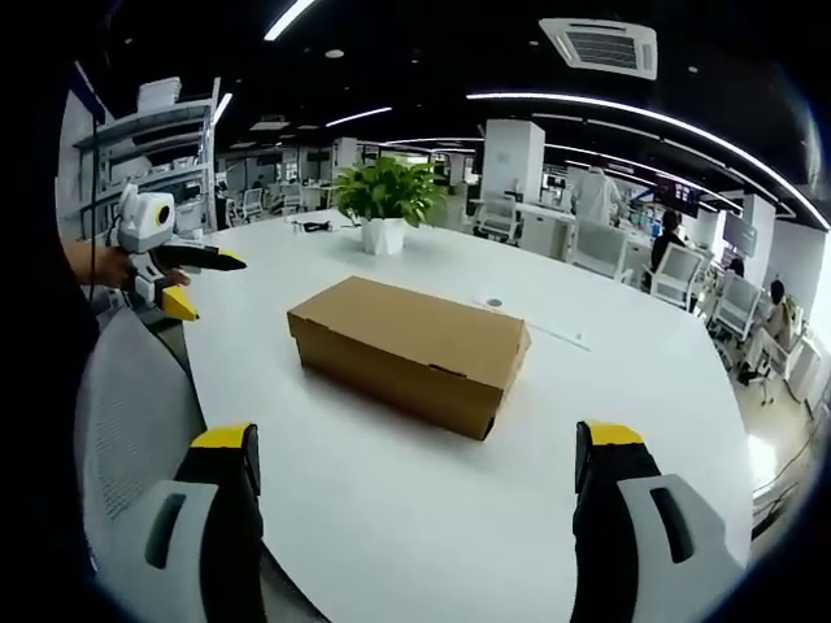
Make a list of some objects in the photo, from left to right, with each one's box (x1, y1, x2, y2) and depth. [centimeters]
- white office chair: [242, 188, 264, 222]; 460.2 cm
- white office chair: [280, 184, 303, 215]; 542.0 cm
- brown cardboard box: [288, 276, 530, 440]; 27.9 cm
- green potted plant: [334, 157, 445, 254]; 76.6 cm
- white office chair: [474, 199, 518, 243]; 330.8 cm
- white office chair: [569, 219, 632, 283]; 170.1 cm

